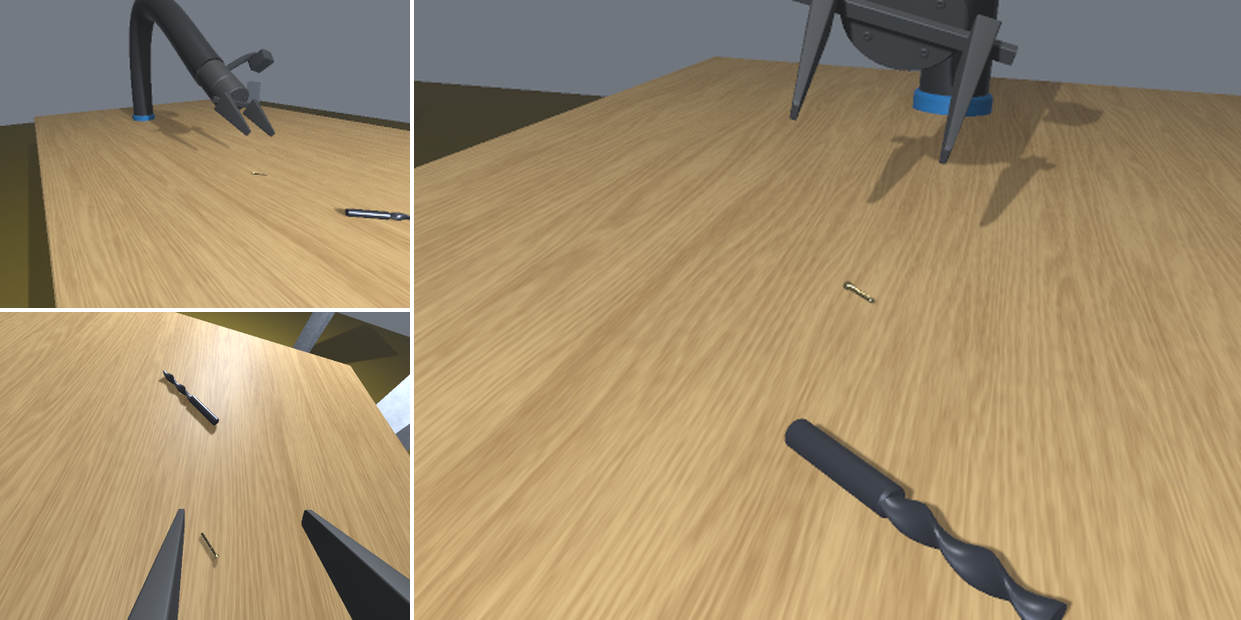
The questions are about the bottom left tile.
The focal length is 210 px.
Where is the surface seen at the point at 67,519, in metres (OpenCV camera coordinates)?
(-0.121, 0.047, 0.186)

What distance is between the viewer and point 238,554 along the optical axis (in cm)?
20.8

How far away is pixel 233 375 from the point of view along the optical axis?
0.393 metres

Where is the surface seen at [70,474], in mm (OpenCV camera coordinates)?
(-134, 8, 210)

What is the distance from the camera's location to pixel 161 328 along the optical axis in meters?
0.429

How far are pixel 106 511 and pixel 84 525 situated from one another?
0.066 feet

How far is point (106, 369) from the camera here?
31.4cm

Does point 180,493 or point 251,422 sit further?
point 251,422

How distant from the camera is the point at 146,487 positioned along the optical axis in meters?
0.222

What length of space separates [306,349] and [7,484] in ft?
7.281

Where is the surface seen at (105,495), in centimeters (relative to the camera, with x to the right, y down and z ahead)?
(-9.7, 2.9, 20.6)

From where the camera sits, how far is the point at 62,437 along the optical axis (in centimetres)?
23.1

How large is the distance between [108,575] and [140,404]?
0.681 feet

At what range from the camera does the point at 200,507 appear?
22.5 centimetres

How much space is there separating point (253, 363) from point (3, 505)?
44.7cm

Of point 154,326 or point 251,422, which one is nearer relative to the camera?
point 251,422

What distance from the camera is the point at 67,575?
0.164m

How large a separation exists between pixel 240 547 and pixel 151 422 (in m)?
0.186

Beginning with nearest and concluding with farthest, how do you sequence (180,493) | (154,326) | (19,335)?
(180,493) < (19,335) < (154,326)

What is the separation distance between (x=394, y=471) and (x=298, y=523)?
229 mm

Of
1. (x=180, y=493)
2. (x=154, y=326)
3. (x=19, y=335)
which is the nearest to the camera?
(x=180, y=493)

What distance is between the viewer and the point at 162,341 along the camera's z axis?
40.0 centimetres
